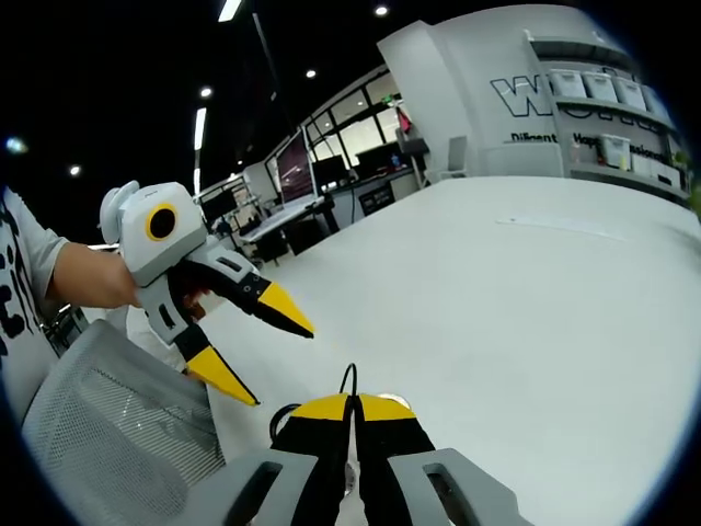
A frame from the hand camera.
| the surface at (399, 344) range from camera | 23 centimeters |
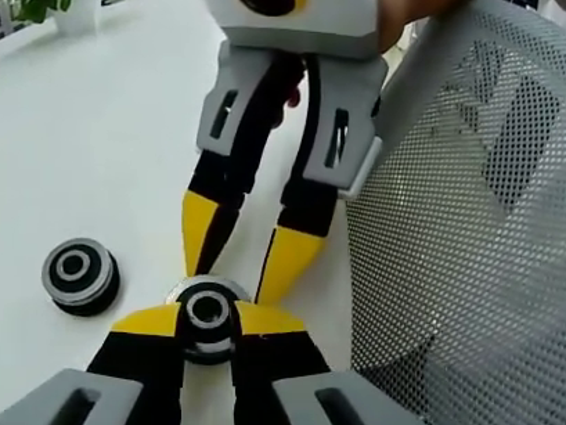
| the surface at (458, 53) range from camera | 17 centimeters |
